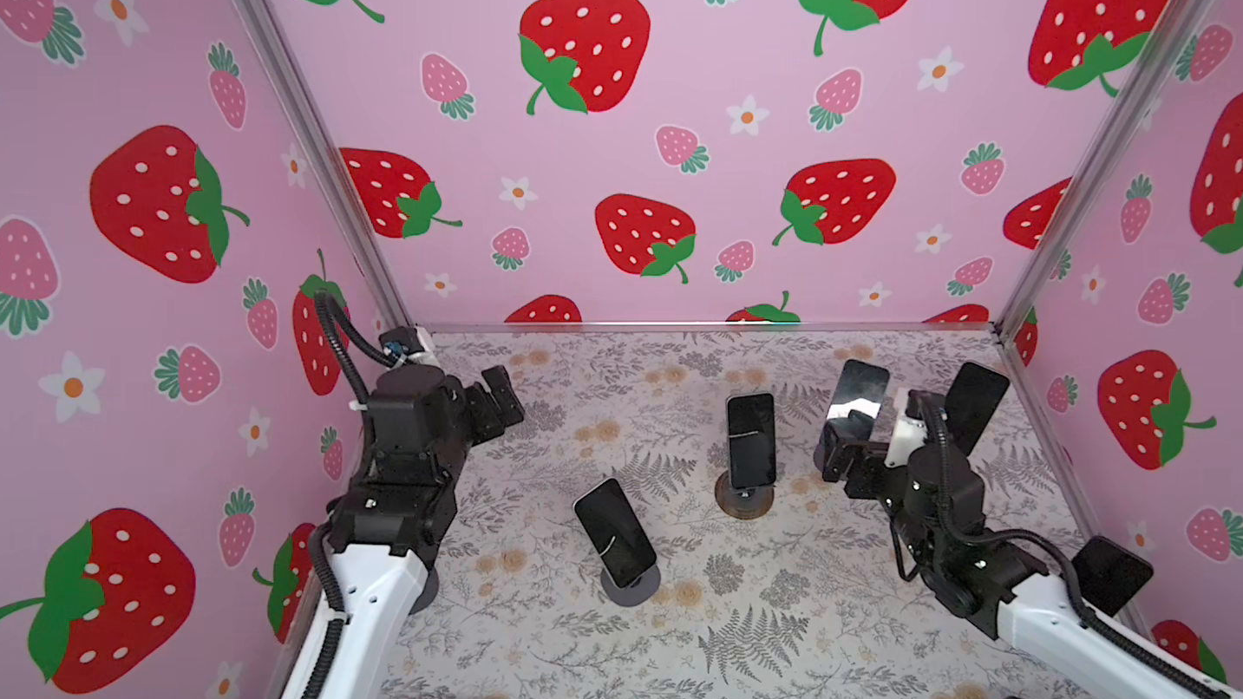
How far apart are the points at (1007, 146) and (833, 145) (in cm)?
27.4
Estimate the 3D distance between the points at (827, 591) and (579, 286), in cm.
69.1
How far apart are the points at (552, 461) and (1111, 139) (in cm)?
99.1
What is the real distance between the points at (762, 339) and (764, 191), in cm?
28.6
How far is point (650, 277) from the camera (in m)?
1.18
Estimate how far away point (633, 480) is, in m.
1.02
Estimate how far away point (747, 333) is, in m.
1.24
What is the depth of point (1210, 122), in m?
0.80
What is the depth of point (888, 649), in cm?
85.4
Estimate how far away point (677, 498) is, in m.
1.00
